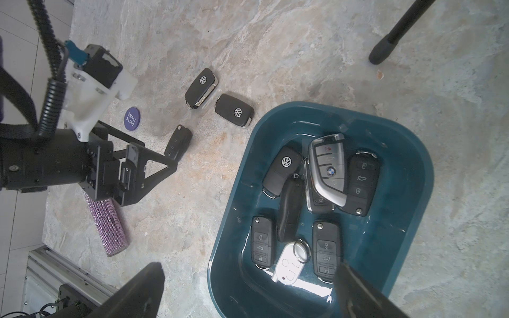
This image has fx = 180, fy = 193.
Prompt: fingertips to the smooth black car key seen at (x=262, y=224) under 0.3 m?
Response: Yes.

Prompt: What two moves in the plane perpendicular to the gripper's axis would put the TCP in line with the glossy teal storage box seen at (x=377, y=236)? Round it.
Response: To center the glossy teal storage box seen at (x=377, y=236) on the tool axis, the gripper moves 0.14 m to the right and 0.06 m down.

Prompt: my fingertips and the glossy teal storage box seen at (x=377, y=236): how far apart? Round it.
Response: The gap between the jaw tips and the glossy teal storage box is about 0.17 m.

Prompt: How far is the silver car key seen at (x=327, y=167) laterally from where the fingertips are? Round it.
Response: The lateral offset of the silver car key seen at (x=327, y=167) from the gripper fingertips is 0.09 m to the right.

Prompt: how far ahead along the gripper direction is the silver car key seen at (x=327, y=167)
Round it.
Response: The gripper's remaining advance to be level with the silver car key seen at (x=327, y=167) is 0.12 m.

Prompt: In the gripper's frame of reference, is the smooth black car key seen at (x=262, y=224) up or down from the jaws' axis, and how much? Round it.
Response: The TCP, moving up or down in the end effector's frame to center on the smooth black car key seen at (x=262, y=224), needs to go 0.09 m down.

